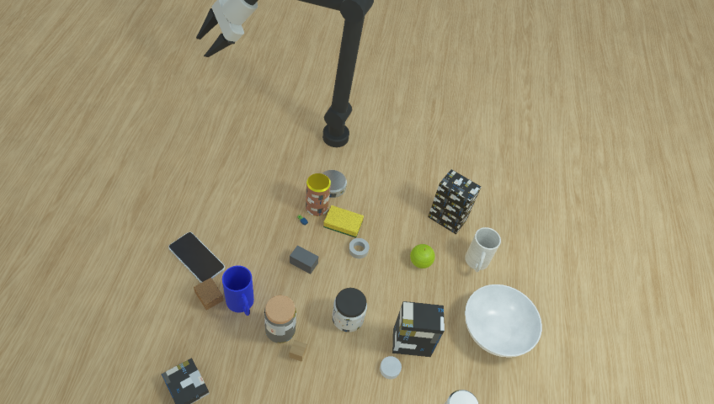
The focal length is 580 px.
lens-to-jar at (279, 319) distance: 1.35 metres
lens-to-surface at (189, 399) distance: 1.31 metres
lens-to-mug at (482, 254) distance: 1.55 metres
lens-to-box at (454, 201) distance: 1.60 metres
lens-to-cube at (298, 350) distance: 1.40 metres
